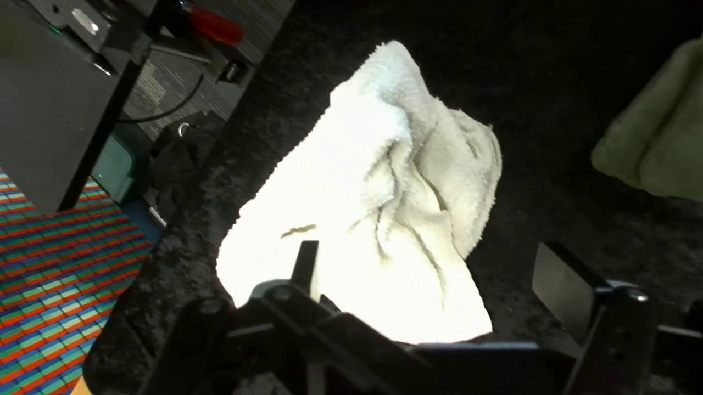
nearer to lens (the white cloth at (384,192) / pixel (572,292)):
pixel (572,292)
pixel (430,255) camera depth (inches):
10.8
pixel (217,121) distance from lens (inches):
52.0
